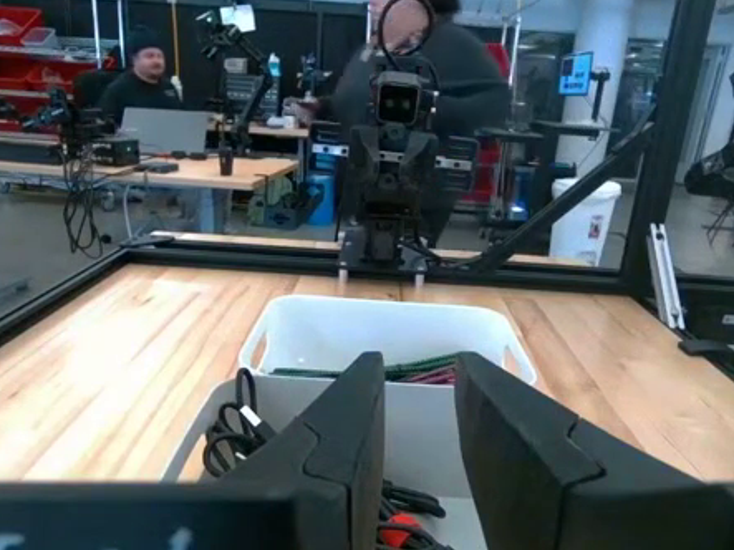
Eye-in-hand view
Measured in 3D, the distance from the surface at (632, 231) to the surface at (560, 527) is 77 centimetres.
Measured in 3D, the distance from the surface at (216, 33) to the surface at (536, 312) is 206 centimetres.
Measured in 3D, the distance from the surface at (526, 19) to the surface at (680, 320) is 416 centimetres.
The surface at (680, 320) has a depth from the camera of 66 centimetres.
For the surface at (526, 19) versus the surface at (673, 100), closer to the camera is the surface at (673, 100).
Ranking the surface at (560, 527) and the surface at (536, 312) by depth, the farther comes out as the surface at (536, 312).
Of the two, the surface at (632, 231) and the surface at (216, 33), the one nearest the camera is the surface at (632, 231).
